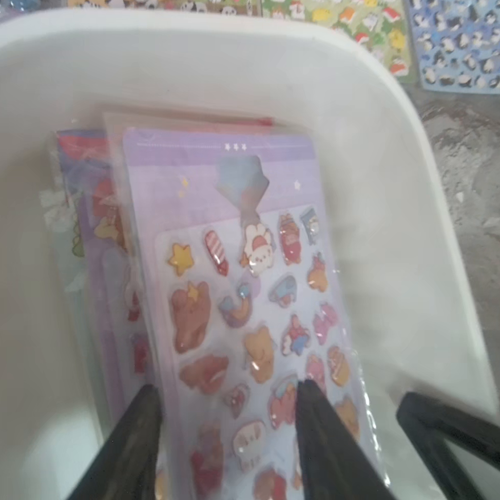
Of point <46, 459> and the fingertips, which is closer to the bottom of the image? Point <46, 459>
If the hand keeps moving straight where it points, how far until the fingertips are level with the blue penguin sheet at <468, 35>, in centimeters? 18.3cm
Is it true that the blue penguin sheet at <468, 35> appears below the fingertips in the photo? No
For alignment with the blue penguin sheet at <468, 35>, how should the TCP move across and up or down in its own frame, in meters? Right: 0.156m, up: 0.076m
